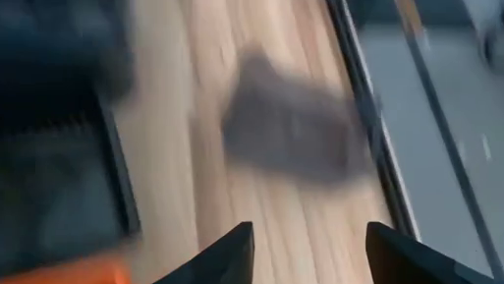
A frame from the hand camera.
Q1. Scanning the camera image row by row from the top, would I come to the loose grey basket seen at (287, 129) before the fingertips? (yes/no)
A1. Yes.

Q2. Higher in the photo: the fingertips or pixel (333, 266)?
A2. In the photo, the fingertips appear higher than pixel (333, 266).

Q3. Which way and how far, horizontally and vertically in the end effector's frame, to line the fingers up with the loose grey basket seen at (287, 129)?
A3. Move 7 mm left and 43 mm down.

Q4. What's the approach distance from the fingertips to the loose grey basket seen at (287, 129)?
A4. That'd be 373 mm.

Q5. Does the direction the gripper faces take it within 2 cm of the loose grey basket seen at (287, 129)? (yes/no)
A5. no

